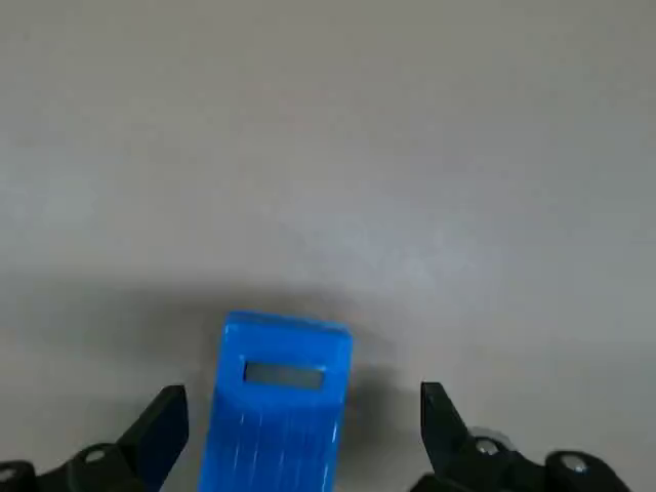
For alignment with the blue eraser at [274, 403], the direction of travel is left.
